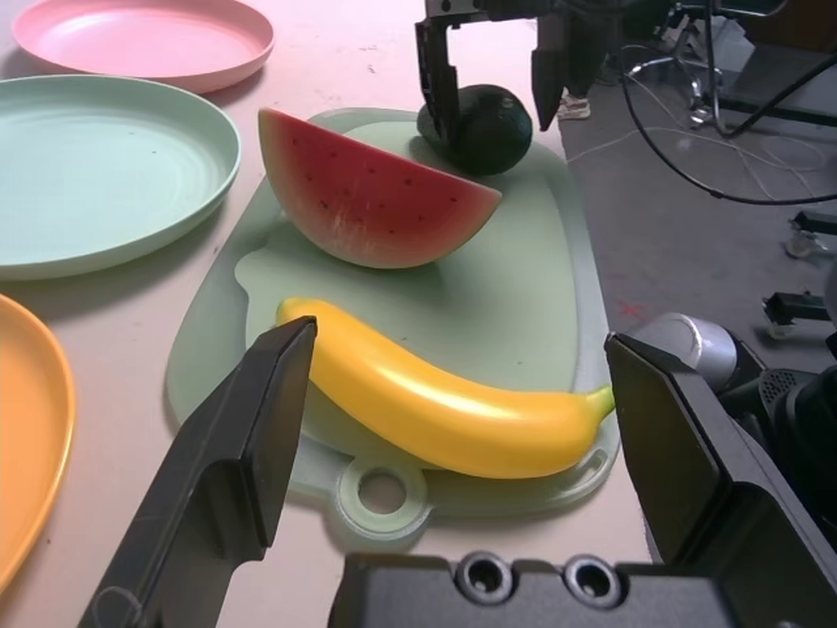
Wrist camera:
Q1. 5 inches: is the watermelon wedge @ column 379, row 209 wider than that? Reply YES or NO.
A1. NO.

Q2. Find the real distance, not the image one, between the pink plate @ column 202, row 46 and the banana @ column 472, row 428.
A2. 17.7 inches.

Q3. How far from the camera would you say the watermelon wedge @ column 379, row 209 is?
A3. 10.7 inches.

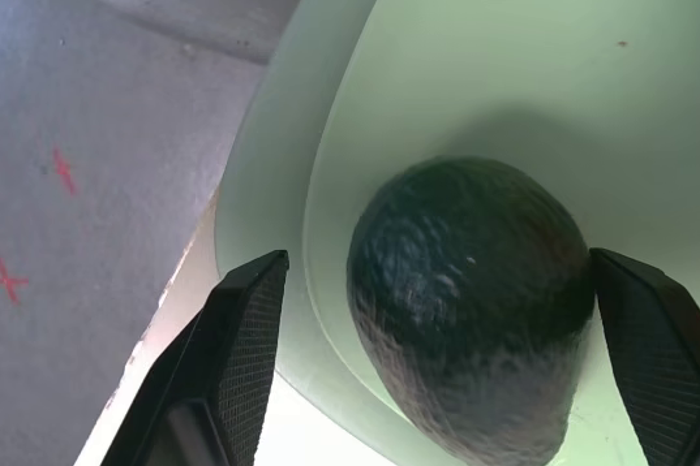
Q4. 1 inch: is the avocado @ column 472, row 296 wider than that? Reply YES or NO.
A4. YES.

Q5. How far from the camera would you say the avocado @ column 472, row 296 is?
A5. 4.1 inches.

